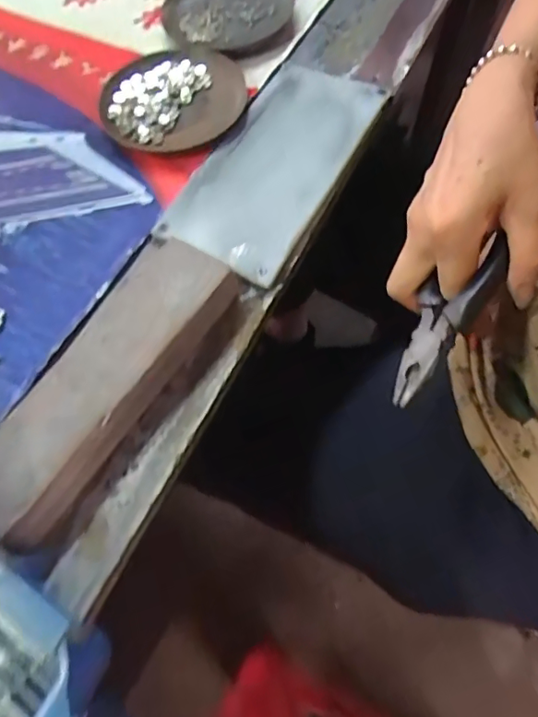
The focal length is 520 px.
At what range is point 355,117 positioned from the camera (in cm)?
38.8

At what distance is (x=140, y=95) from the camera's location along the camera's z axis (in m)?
0.397

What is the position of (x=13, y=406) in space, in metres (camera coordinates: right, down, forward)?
(-0.150, 0.028, 0.312)

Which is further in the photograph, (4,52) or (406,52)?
(4,52)

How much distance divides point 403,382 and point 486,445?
0.407 feet

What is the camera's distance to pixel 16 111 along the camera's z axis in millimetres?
423

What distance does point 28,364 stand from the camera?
32.5cm

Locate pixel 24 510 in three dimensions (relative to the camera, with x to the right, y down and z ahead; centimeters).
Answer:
(-11.9, 7.3, 26.3)

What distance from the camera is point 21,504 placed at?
0.864 ft

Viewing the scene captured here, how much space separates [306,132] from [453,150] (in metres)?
0.134

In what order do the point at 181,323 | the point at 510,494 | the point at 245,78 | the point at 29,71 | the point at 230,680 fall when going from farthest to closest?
the point at 230,680
the point at 29,71
the point at 245,78
the point at 510,494
the point at 181,323

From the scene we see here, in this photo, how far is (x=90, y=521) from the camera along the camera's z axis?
0.288 m

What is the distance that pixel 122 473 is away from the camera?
297 millimetres

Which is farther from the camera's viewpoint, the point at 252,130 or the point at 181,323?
the point at 252,130

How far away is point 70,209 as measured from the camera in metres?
0.375

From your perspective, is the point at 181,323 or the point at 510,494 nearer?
the point at 181,323

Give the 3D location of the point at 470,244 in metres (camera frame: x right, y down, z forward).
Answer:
(0.113, -0.064, 0.288)

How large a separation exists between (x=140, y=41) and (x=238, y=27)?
3.98 inches

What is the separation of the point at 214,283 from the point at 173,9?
0.300 metres

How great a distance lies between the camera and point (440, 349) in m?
0.291

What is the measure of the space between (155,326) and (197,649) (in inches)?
29.53

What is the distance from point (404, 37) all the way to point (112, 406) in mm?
385

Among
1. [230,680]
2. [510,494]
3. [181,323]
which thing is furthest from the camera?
[230,680]
